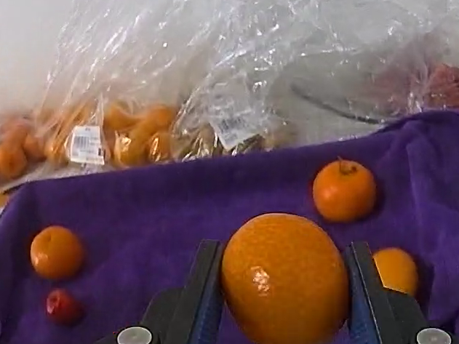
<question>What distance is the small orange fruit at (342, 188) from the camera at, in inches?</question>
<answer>It's 11.4 in away.</answer>
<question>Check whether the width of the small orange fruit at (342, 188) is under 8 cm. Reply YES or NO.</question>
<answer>YES</answer>
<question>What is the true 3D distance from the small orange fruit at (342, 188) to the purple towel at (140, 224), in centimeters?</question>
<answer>Straight line: 16.1 cm.</answer>
